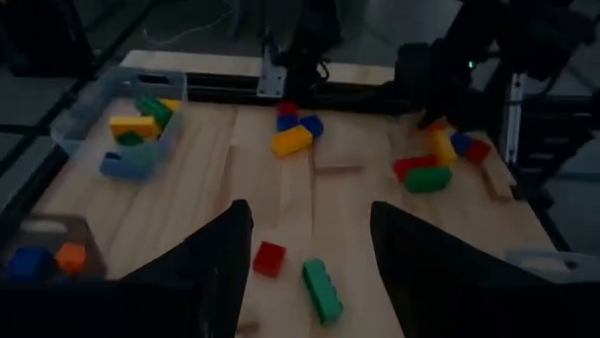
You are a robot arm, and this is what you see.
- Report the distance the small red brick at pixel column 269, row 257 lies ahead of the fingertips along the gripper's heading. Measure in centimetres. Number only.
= 22.1
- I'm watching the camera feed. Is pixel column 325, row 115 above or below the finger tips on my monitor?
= above
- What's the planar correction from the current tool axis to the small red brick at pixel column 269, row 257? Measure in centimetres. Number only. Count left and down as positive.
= [+3.0, +17.9]
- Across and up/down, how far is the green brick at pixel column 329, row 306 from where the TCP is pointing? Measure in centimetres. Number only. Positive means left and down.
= [-3.4, +20.0]
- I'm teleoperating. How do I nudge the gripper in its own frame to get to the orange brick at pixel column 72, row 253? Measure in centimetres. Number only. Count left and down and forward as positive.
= [+25.0, +16.1, +20.1]
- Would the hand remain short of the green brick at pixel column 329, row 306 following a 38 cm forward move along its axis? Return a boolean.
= false
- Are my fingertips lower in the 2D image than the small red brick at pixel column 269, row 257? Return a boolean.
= false
